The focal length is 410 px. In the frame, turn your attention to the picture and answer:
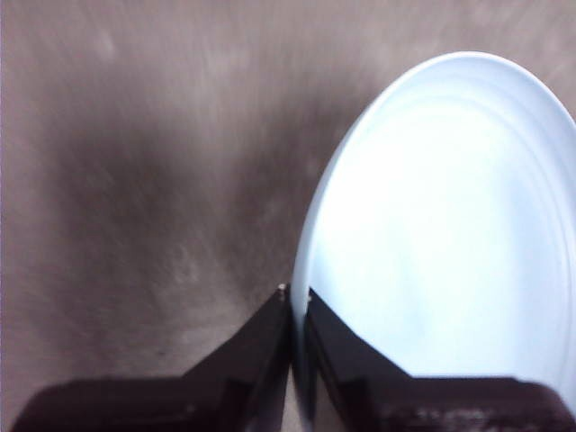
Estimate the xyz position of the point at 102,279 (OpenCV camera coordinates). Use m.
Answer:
(-0.107, 0.035, 0.228)

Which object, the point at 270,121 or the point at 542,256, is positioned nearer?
the point at 542,256

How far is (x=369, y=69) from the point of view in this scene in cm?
32.8

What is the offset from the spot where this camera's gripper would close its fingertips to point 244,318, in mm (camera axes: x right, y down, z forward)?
(-30, 33, 110)

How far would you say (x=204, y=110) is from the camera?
0.28 meters

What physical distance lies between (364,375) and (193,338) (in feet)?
0.57

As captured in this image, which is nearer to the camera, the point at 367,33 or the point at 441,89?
the point at 441,89

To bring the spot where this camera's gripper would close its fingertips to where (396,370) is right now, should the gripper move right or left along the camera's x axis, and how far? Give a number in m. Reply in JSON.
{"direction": "right", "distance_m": 0.020}

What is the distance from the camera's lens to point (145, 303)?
23.0cm

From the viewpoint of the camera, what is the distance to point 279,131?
0.29 meters

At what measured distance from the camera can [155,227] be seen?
0.801 ft

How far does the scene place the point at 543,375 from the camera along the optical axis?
21.0 centimetres

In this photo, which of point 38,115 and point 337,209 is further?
point 38,115

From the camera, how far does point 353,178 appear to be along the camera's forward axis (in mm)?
161

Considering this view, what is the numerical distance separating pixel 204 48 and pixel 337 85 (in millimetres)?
101

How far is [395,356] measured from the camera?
168 millimetres

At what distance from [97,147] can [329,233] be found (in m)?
0.17

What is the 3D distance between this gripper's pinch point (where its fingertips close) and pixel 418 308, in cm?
7.3

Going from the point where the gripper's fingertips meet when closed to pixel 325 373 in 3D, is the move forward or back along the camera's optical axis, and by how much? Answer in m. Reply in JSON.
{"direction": "back", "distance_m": 0.049}

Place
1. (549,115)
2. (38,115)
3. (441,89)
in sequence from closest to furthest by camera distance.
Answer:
(441,89), (549,115), (38,115)

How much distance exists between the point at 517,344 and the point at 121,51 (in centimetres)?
29.2

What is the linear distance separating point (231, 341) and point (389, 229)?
0.10 m

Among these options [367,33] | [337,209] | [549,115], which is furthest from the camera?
[367,33]

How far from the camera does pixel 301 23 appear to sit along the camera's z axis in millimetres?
319

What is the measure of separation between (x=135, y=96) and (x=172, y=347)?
0.521ft

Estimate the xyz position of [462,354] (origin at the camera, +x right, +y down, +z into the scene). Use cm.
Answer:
(7.7, 6.4, 19.0)

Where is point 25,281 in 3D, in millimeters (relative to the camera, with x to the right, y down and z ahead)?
(-143, 34, 217)
